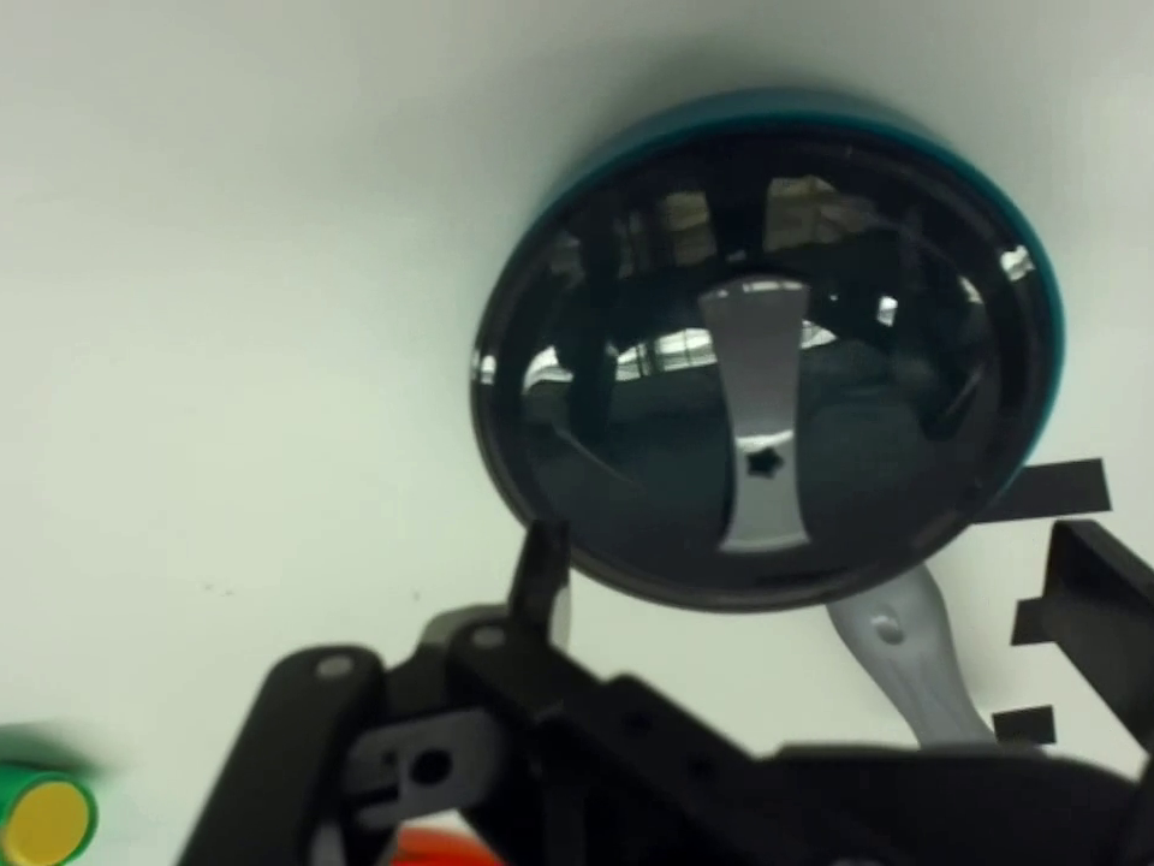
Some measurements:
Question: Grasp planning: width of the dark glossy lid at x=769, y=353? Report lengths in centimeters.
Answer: I'd estimate 11.7 centimeters.

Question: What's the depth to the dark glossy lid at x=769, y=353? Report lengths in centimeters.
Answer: 17.2 centimeters, roughly.

